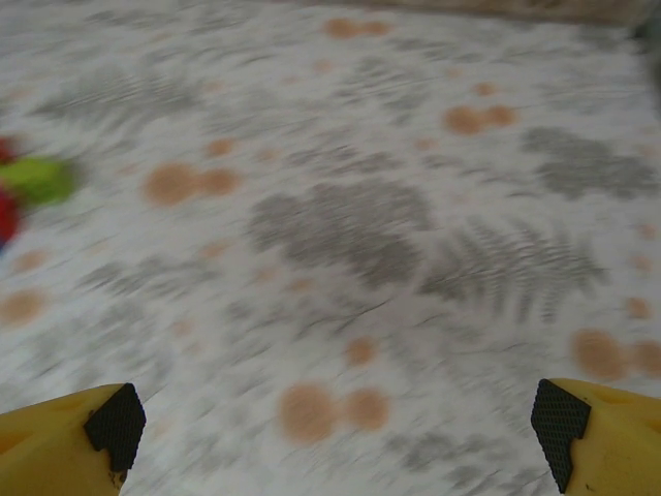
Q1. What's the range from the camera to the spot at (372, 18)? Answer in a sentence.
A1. The spot at (372, 18) has a depth from the camera of 0.467 m.

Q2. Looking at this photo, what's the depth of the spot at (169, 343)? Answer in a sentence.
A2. From where the picture was taken, the spot at (169, 343) is about 0.285 m away.

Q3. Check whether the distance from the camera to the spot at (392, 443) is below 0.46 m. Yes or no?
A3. yes

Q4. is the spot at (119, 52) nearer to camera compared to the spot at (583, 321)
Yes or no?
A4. no

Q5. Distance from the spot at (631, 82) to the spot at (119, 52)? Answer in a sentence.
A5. In the real scene, the spot at (119, 52) and the spot at (631, 82) are separated by 0.554 m, point to point.

